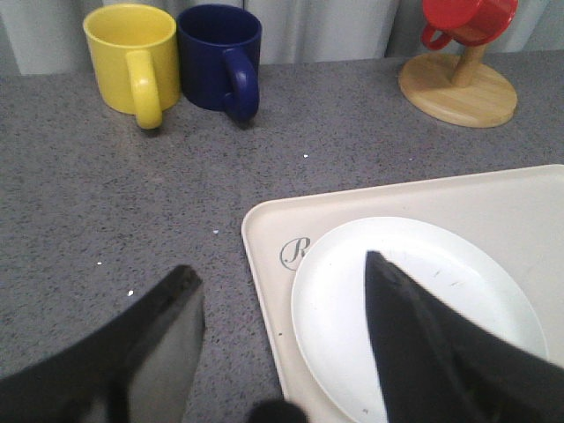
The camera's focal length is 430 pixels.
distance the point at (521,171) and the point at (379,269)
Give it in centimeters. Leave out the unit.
40.0
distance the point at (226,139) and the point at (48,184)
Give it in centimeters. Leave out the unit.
17.3
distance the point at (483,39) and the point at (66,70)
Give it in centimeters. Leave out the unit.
46.5
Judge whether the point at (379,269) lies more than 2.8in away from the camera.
Yes.
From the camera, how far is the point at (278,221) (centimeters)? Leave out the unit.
38.4
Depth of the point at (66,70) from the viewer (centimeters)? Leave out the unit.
51.6
